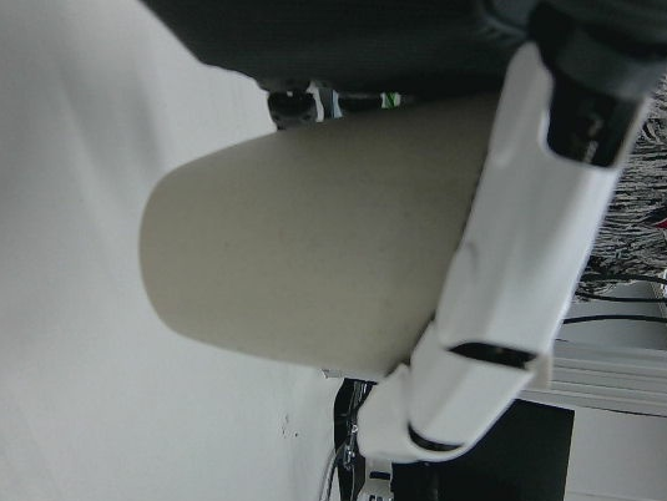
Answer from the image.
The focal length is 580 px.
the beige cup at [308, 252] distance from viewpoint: 11.6 cm
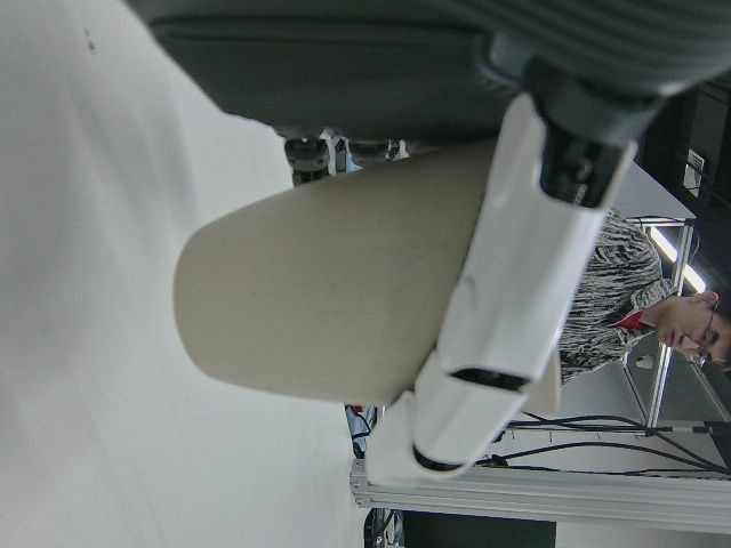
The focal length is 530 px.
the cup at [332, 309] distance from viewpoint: 11.6 cm
